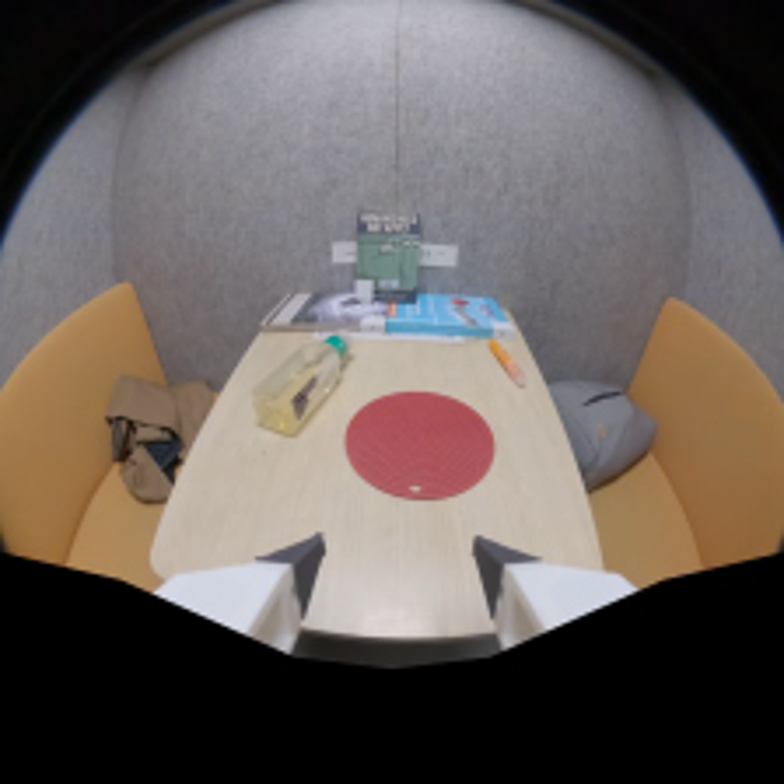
Width across the flat round red mat, please.
[A] 28.5 centimetres
[B] 16.6 centimetres
[C] 9.7 centimetres
[D] 5.6 centimetres
=> B
Report the point-to-point distance between the crumpled tan bag at (148,432) and the flat round red mat at (421,442).
[A] 38.3 centimetres
[B] 71.0 centimetres
=> B
How far does the camera sit from the desk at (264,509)?
[A] 15.0 centimetres
[B] 27.1 centimetres
=> B
Which is nearer to the camera, would you say: the crumpled tan bag or the flat round red mat?
[A] the crumpled tan bag
[B] the flat round red mat
=> B
Work out how far the wall socket is from the camera's viewpoint.
[A] 65.4 centimetres
[B] 17.7 centimetres
[C] 34.1 centimetres
=> A
